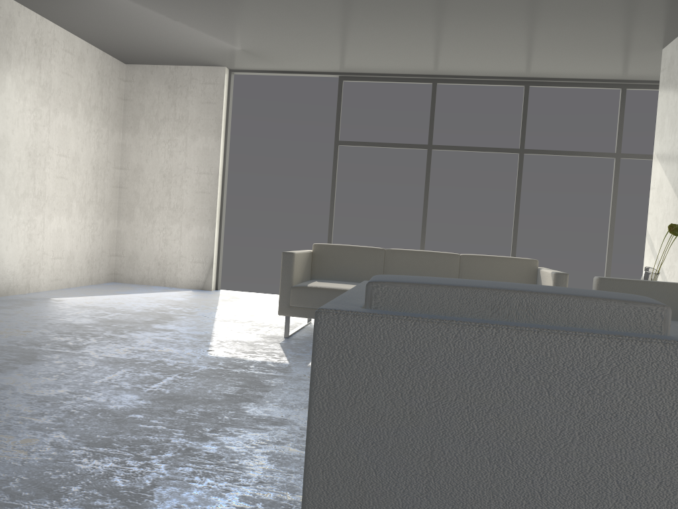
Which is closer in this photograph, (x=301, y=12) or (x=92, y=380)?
(x=92, y=380)

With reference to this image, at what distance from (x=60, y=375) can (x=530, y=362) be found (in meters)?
2.34

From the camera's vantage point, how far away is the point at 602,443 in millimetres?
1044

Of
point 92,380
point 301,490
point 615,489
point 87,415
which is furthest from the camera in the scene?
point 92,380

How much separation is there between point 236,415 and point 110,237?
4.95 m

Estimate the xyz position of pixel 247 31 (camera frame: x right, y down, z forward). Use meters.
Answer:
(-0.83, -2.01, 5.29)

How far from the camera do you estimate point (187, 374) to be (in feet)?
9.47

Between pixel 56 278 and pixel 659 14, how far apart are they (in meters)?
5.68

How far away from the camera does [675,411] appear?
1.02 metres

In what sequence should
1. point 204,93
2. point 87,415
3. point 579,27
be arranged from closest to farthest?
point 87,415
point 579,27
point 204,93

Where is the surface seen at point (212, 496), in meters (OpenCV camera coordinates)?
(-0.35, 0.66, 1.61)

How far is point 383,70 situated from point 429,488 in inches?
223

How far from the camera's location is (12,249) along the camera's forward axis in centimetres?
513

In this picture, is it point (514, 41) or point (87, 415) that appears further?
point (514, 41)

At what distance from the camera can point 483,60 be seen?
5656mm

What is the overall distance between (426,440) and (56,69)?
5650 mm

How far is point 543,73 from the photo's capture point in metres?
5.93

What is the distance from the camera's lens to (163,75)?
663 centimetres

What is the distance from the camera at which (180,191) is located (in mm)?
6631

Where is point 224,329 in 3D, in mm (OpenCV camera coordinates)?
(-821, 537, 4196)

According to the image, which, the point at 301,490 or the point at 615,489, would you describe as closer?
the point at 615,489

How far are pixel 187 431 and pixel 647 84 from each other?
5.84m

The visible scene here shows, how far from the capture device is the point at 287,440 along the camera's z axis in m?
2.07
